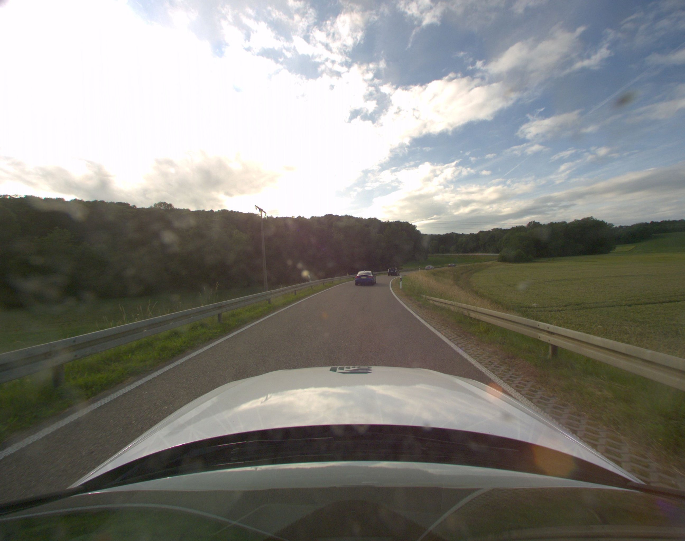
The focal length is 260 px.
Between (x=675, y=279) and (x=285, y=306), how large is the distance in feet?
202

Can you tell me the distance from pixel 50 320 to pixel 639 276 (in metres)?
105

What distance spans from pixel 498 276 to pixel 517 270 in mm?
20992

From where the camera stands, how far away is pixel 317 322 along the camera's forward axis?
7.45 m

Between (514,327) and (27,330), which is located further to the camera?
(27,330)

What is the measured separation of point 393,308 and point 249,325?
5.35 metres

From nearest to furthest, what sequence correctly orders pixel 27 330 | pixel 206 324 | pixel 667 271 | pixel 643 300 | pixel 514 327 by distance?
pixel 514 327
pixel 206 324
pixel 643 300
pixel 27 330
pixel 667 271

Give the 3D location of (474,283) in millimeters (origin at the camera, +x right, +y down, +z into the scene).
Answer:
(28025, 3038, 56462)

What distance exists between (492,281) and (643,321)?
120 ft

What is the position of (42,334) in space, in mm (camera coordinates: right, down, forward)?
(-36486, 7771, 30734)

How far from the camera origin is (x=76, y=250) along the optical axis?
76.4 metres

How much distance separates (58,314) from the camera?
50.7 meters

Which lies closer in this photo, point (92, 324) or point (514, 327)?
point (514, 327)

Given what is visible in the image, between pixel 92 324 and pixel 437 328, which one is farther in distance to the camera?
pixel 92 324

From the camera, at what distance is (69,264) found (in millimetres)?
73957

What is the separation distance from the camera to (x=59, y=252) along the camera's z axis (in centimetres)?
7418

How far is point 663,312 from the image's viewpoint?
22.8 metres

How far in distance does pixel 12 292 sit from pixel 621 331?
124m

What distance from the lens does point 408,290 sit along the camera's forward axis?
52.4 ft

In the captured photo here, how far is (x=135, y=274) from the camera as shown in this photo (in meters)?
78.5

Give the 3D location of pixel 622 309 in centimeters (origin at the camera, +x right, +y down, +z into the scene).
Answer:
(2665, 384, 2484)

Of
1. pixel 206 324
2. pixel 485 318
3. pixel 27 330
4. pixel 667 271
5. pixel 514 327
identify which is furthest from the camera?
pixel 667 271

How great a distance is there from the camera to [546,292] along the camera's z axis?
122ft
